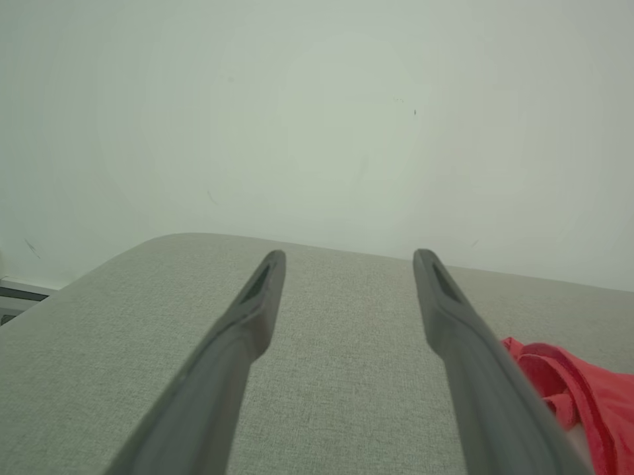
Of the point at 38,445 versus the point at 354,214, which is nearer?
the point at 38,445

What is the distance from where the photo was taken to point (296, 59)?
2.043 ft

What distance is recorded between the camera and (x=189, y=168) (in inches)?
28.07

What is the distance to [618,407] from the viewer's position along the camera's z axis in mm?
208

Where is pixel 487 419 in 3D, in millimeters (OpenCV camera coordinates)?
(34, 36, 58)

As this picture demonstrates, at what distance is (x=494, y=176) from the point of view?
0.641 metres

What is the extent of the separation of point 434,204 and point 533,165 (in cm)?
21.4

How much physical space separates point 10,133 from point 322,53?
27.57 inches

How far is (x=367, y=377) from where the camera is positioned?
0.276 metres

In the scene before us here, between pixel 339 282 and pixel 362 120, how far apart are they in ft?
1.205

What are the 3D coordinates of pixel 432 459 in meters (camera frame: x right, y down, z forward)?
(0.084, 0.162, 0.216)

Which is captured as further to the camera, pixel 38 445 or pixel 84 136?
pixel 84 136

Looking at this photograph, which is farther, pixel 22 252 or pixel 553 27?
pixel 22 252

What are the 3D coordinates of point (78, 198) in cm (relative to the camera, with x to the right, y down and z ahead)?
(-54.1, -8.9, 76.5)

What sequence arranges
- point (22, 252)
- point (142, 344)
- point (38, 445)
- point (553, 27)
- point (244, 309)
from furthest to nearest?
1. point (22, 252)
2. point (553, 27)
3. point (142, 344)
4. point (38, 445)
5. point (244, 309)

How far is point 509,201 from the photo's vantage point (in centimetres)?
65.2

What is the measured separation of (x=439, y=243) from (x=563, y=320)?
0.334 metres

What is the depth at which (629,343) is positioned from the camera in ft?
1.122

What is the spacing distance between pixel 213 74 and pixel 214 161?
16.7 centimetres

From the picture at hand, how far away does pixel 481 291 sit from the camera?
44.0 centimetres

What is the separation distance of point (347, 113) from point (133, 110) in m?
0.435

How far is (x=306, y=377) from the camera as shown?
0.275m

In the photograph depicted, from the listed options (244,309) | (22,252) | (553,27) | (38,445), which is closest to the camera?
(244,309)
